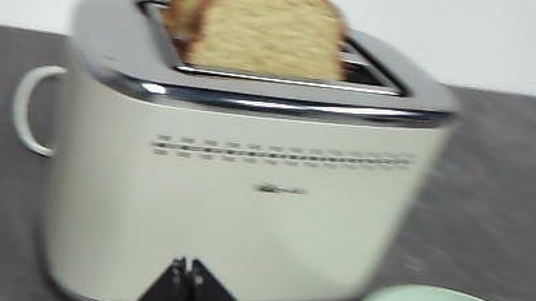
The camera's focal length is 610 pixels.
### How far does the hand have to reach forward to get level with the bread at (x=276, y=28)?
25.7 centimetres

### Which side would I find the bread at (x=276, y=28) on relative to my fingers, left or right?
right

